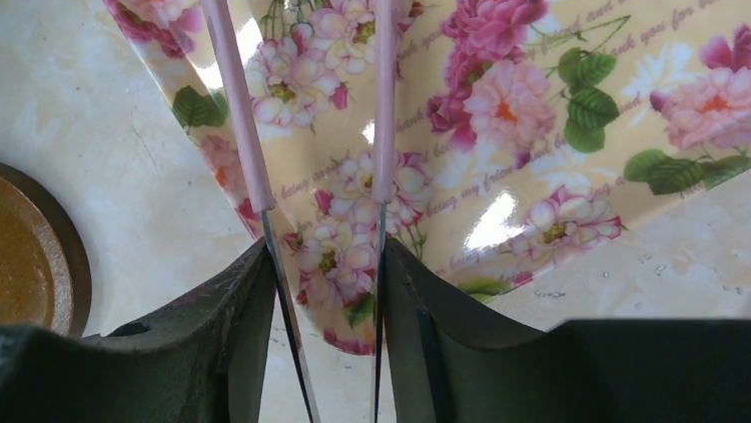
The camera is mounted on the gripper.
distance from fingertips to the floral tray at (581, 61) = 0.11 metres
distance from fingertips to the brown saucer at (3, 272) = 0.16 metres
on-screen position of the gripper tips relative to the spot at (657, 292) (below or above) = above
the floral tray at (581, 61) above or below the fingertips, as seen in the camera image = above
